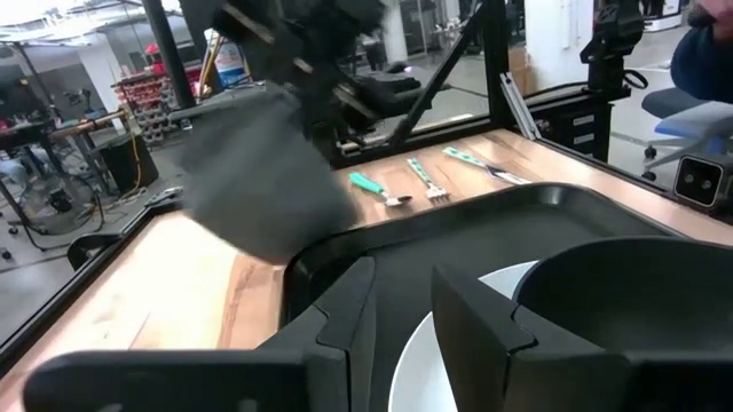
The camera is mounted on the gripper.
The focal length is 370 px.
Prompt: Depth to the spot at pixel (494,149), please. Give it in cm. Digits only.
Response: 63.1

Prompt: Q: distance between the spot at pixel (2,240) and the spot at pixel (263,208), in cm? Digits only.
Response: 382.5

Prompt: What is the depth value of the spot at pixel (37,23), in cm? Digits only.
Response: 346.8

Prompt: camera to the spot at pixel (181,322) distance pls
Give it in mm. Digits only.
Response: 392

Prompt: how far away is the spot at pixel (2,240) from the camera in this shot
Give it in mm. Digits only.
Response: 2934

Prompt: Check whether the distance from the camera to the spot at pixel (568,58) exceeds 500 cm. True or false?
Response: false

